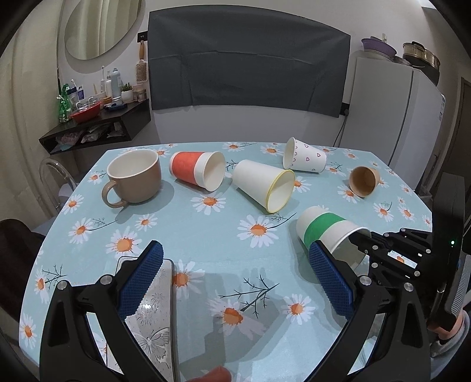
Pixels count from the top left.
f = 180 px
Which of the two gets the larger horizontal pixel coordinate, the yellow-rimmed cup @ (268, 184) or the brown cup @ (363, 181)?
the brown cup
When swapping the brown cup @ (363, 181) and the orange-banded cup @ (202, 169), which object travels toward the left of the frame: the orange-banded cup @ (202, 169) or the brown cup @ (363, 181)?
the brown cup
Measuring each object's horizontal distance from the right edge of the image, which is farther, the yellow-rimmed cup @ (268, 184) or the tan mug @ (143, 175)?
the tan mug
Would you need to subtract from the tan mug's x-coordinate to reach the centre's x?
no
